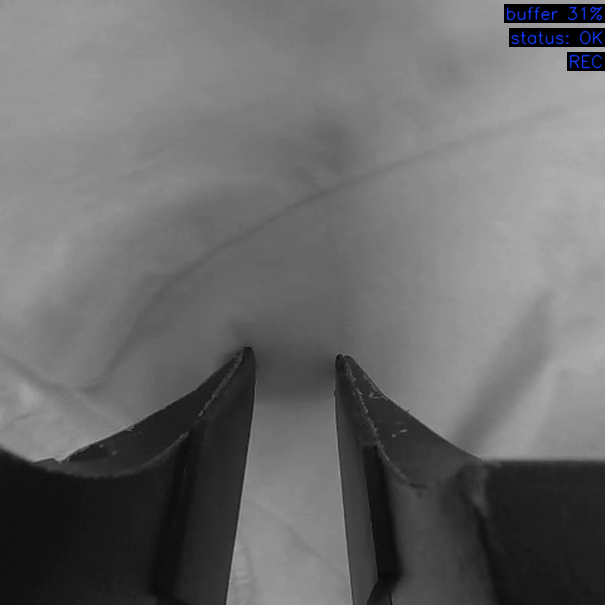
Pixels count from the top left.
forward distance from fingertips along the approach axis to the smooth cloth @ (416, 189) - 3.8 cm.
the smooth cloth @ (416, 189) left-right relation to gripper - Right.
